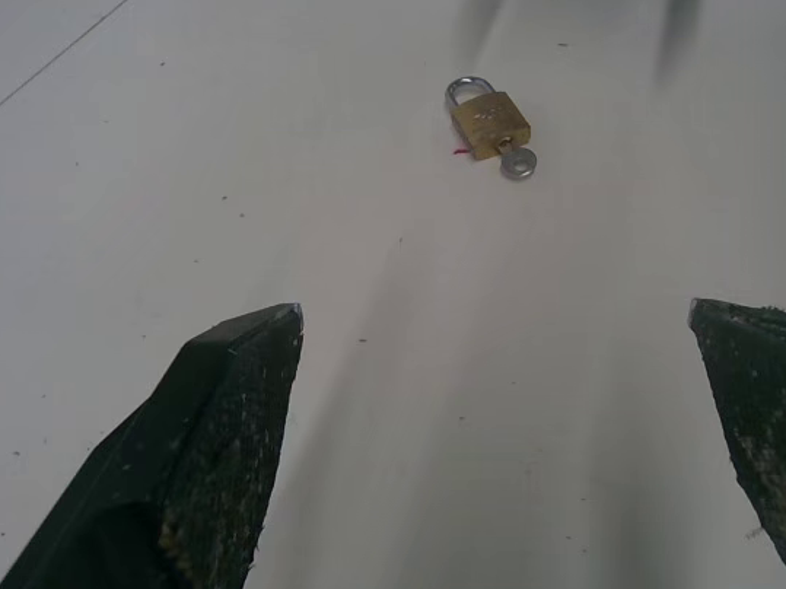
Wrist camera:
### The brass padlock at <489, 123> is how far from the camera? A rough figure will do. Reply in plain English.
Its depth is about 208 mm.

### What's the grasp width for the brass padlock at <489, 123>? A rough figure will do. Reply in plain English.
Maybe 22 mm.

